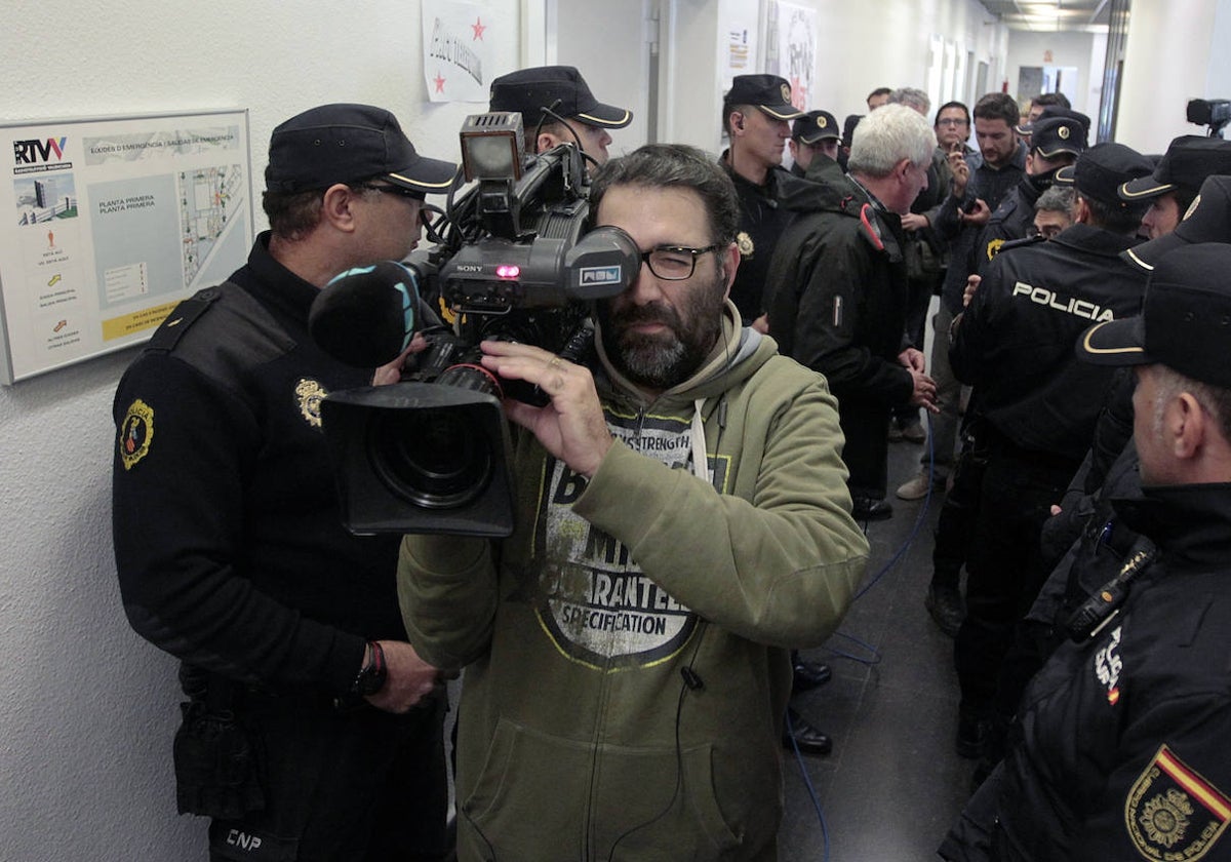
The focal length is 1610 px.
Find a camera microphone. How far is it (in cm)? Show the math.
Pixel: (365, 314)
Edges: (321, 347), (414, 277)
Size in pixels = √((414 − 321)² + (347 − 277)²) = 116 px
Physical size ≈ 12.5 cm
Depth = focal length × physical size ÷ size in pixels = 1610 × 12.5 ÷ 116 = 173.5 cm
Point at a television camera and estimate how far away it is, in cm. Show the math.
Pixel: (475, 301)
Edges: (368, 530), (560, 146)
Size in pixels = √((560 − 368)² + (530 − 146)²) = 429 px
Physical size ≈ 47.8 cm
Depth = focal length × physical size ÷ size in pixels = 1610 × 47.8 ÷ 429 = 179.4 cm
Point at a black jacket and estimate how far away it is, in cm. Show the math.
Pixel: (245, 493)
Edges: (208, 289), (278, 689)
Size in pixels = √((278 − 208)² + (689 − 289)²) = 406 px
Physical size ≈ 57.3 cm
Depth = focal length × physical size ÷ size in pixels = 1610 × 57.3 ÷ 406 = 227.2 cm
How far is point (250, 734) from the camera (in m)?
2.366
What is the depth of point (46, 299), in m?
2.195
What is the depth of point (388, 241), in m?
2.477
